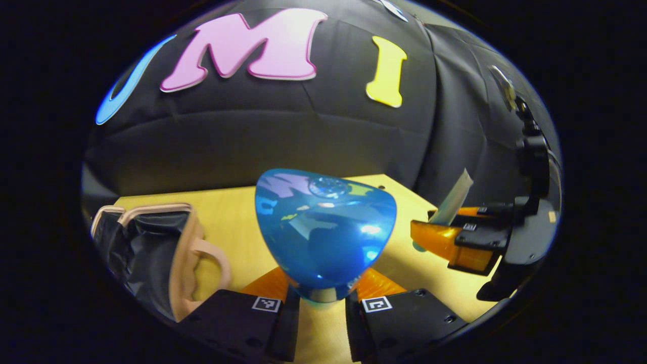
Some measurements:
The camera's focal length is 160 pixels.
In terms of depth, which comes first from the camera: point (288, 73) or point (234, 162)?
(a) point (288, 73)
(b) point (234, 162)
-> a
Guess how far point (359, 103) is from the lens.
(a) 35.1 cm
(b) 18.4 cm
-> a
Which is the more faraway one, point (429, 86) or point (307, 256)?
(a) point (429, 86)
(b) point (307, 256)
-> a
Tell me which of point (375, 157) and point (334, 108) sits nearer to the lens.
(a) point (375, 157)
(b) point (334, 108)
-> b
What's the spatial distance between point (234, 162) and point (429, 86)?
(a) 67.7 cm
(b) 98.5 cm
-> a
